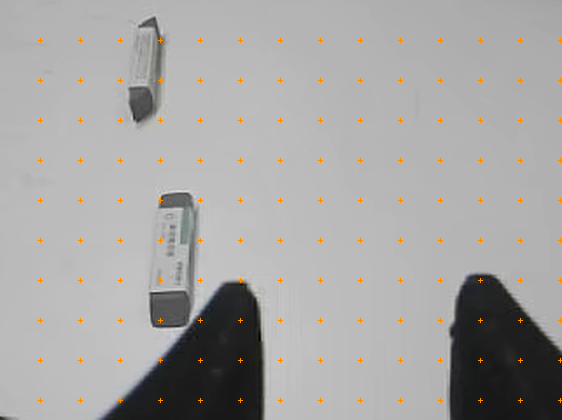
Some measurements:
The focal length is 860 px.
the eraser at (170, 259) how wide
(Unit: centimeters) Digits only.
1.8
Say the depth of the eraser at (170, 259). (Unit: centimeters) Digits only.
36.1
